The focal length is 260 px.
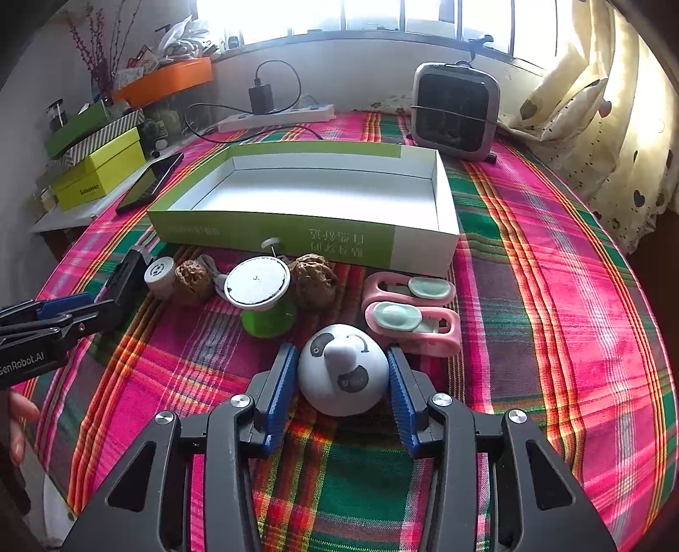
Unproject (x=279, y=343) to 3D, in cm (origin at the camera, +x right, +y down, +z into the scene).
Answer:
(-3.0, 3.1, 13.5)

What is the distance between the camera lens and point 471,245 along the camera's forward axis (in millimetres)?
180

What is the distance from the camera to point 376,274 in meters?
0.14

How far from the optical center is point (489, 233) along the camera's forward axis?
19.0 cm

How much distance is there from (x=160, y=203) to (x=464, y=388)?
263 millimetres

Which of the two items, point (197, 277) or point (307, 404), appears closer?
point (307, 404)

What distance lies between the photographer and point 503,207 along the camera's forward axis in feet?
0.71

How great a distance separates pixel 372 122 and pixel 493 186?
0.29m

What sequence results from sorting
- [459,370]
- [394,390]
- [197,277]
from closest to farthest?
[394,390], [459,370], [197,277]

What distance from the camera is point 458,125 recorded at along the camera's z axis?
0.861ft

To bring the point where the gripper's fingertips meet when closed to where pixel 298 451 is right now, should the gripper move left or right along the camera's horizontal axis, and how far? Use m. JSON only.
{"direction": "left", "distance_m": 0.018}

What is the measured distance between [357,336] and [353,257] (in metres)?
0.07

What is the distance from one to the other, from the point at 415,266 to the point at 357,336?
2.74 inches

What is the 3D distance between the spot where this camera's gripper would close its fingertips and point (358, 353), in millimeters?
28

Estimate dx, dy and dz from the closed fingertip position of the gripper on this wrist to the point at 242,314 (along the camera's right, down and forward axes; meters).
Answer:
(-0.056, -0.020, 0.015)

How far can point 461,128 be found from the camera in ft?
0.86

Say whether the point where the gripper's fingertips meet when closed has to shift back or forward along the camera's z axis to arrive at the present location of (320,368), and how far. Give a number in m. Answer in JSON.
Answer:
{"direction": "back", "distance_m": 0.026}

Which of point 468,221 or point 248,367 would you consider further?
point 468,221

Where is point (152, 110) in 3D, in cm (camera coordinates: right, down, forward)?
(-45.9, -43.6, 41.7)

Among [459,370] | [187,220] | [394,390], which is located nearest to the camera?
[394,390]

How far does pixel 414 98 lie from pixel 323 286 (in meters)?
0.31

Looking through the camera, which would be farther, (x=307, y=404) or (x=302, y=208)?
(x=302, y=208)

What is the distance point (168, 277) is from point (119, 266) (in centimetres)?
6.2

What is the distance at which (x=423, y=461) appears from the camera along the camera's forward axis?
3.54 inches

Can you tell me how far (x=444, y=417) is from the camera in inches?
2.67

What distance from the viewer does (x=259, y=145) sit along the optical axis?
0.845 feet

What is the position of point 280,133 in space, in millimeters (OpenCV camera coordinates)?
(-100, -268, 398)
